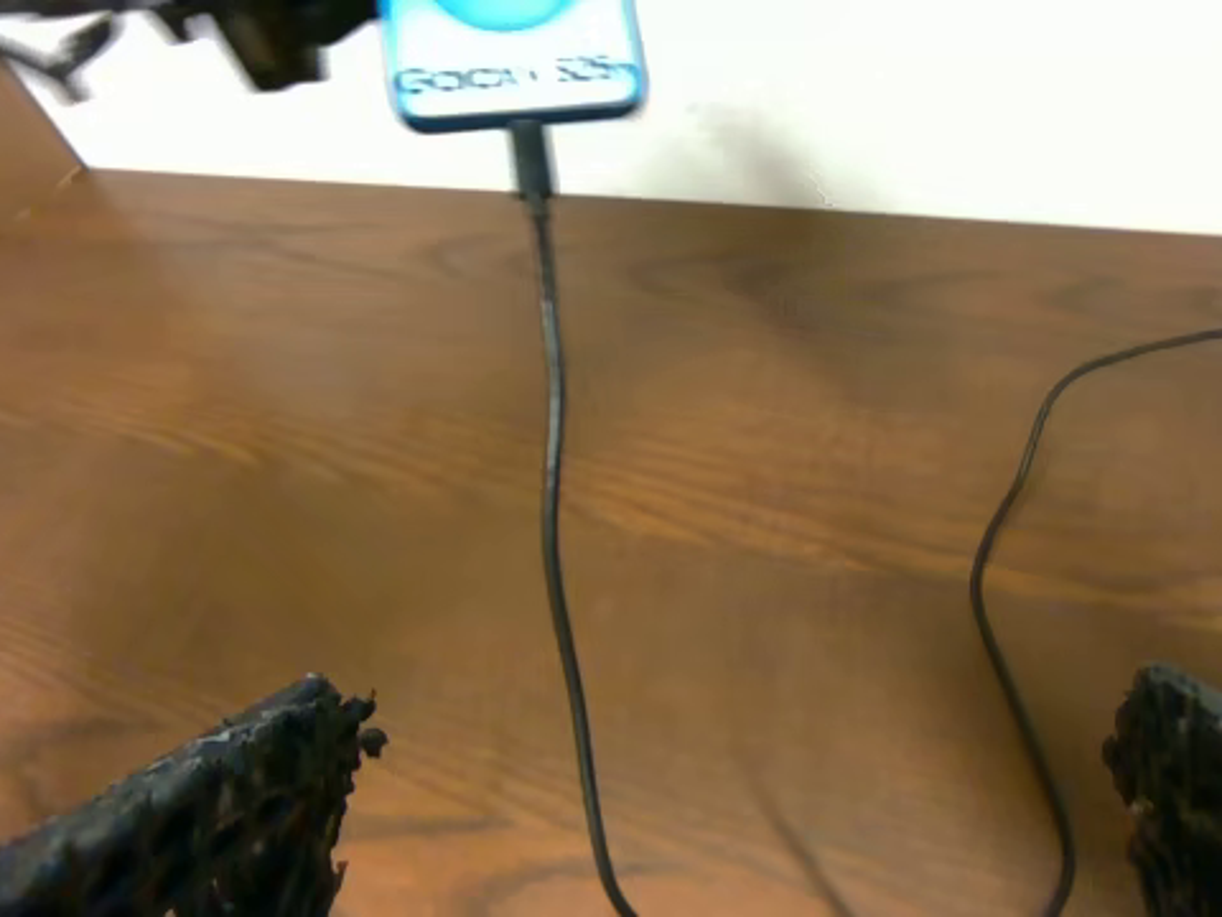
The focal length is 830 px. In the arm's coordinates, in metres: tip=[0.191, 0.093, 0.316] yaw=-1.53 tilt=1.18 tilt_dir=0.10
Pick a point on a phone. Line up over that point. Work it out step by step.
Phone: at (495, 62)
Spot straight below the gripper: below the image
Error right in the image ≈ -0.067 m
Error up in the image ≈ 0.207 m
Image right, in the arm's axes = (cos(yaw), sin(yaw)) = (cos(-1.53), sin(-1.53)) = (0.041, -0.999)
Image up, in the arm's axes = (-sin(yaw), cos(yaw)) = (0.999, 0.041)
Move = error right × image right + error up × image up = -0.067 × (0.041, -0.999) + 0.207 × (0.999, 0.041) = (0.204, 0.075) m
New position = tip + move = (0.191, 0.093) + (0.204, 0.075) = (0.395, 0.168) m
Distance to move = √(0.204² + 0.075²) = 0.217 m
Lined up before the move (within 0.02 m)? 0.217 ≥ 0.02, so no
